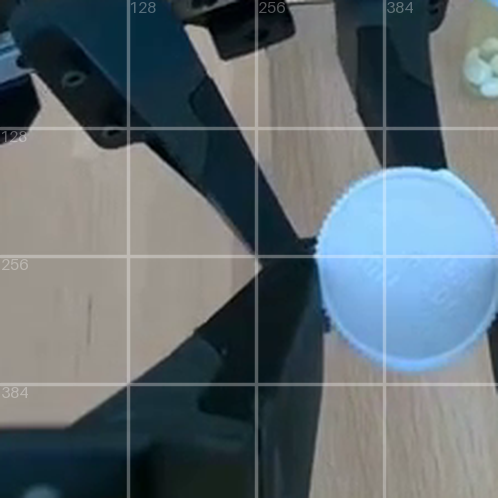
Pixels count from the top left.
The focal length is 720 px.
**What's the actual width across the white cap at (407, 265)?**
2.6 cm

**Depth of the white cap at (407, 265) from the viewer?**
8.8 cm

